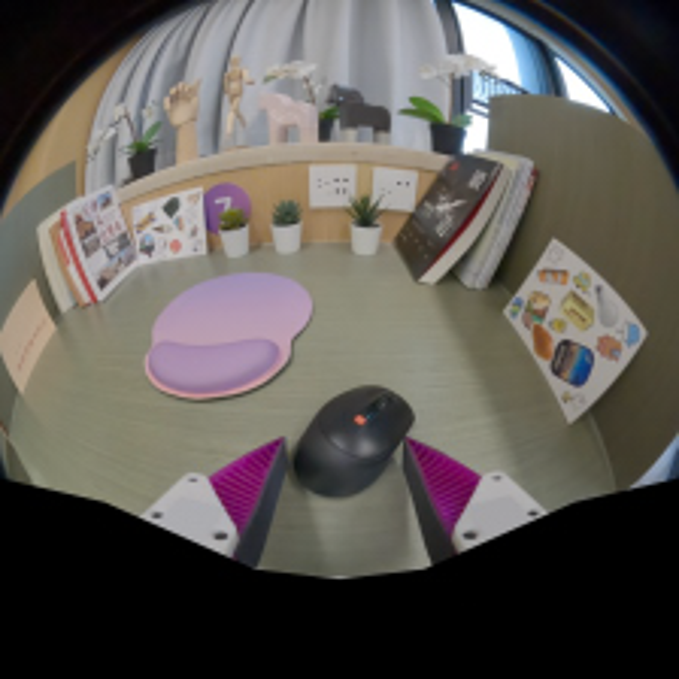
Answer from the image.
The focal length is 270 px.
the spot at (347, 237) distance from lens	52.6 cm.
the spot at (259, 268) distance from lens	43.7 cm.
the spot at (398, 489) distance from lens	17.6 cm.
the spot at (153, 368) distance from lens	23.8 cm.
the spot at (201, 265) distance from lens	45.9 cm.
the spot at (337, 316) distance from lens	33.6 cm.
